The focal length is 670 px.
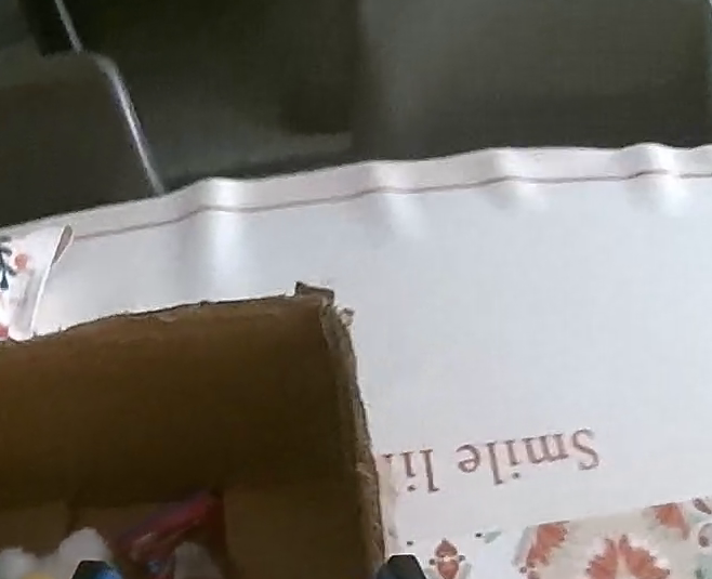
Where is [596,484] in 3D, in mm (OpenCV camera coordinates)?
(132, 98, 331)

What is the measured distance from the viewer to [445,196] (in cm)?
48.3

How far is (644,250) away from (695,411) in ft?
0.419

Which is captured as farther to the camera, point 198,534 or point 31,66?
point 31,66

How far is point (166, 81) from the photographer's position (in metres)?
1.950

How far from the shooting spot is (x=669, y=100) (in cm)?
55.4

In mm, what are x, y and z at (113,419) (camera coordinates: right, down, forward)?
(-101, 53, 262)

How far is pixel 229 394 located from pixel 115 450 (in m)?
0.071

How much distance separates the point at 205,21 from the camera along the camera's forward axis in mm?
2231

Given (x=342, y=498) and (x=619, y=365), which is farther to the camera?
(x=619, y=365)

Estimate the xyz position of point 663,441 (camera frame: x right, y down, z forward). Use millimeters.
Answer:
(178, 78, 345)

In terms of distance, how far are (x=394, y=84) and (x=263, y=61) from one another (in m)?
1.574

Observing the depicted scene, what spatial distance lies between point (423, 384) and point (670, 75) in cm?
40.0

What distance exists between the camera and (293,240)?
464mm

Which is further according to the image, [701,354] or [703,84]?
[703,84]

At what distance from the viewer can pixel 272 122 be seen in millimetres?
1730

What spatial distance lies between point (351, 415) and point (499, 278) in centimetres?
25.3

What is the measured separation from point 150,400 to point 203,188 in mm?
280

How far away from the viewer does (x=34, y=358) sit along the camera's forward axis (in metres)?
0.226

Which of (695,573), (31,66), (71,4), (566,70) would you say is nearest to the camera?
(695,573)

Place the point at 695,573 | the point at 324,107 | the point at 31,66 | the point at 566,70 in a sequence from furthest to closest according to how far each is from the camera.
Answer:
the point at 324,107 → the point at 566,70 → the point at 31,66 → the point at 695,573

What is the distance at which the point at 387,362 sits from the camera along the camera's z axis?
0.391 metres

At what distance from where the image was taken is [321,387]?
260 millimetres
